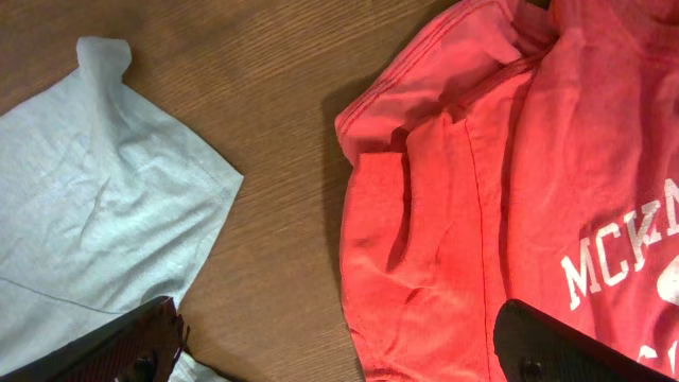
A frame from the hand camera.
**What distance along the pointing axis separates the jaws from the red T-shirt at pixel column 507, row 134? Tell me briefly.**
16.3 centimeters ahead.

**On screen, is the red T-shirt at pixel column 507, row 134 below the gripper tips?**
No.

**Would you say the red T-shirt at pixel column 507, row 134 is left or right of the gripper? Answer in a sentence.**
That's right.

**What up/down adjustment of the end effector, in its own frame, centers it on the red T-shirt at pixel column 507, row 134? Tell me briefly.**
Should be 0.7 centimeters up.

